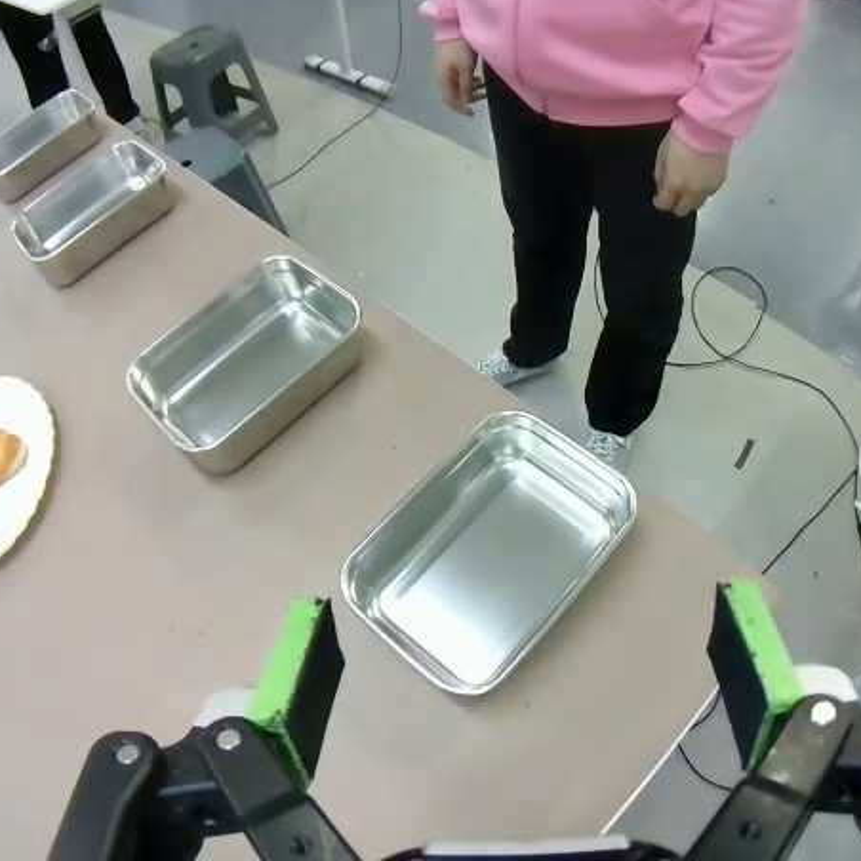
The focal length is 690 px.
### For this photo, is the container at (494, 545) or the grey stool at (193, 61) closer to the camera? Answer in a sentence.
Comparing how far the container at (494, 545) and the grey stool at (193, 61) are from the camera, the nearer is the container.

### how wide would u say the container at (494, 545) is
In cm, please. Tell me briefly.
The estimated width of the container at (494, 545) is 13.0 centimetres.

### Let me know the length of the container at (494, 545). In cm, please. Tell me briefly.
At its longest, the container at (494, 545) measures roughly 18.5 centimetres.

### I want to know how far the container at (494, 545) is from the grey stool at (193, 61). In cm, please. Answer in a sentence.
The distance separating the container at (494, 545) and the grey stool at (193, 61) is roughly 209.4 centimetres.

